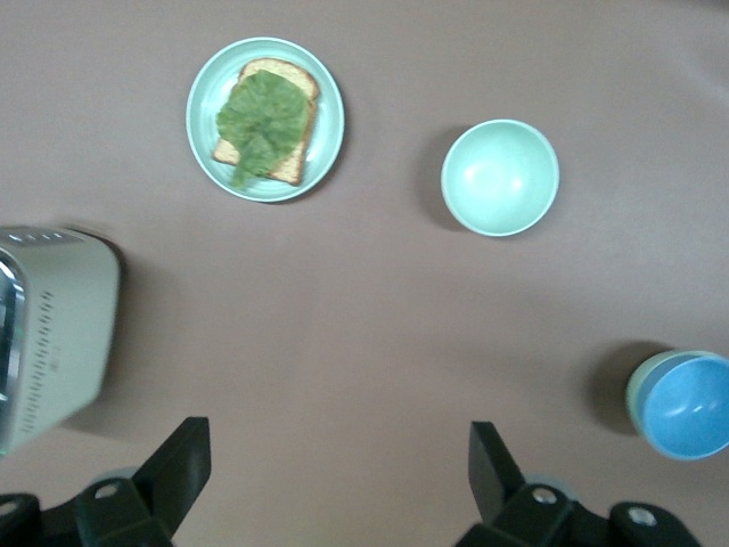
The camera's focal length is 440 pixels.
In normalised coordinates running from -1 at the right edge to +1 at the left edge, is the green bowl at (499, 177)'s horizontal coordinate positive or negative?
negative
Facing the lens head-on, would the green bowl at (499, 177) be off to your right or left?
left
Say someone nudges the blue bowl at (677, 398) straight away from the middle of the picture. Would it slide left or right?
right
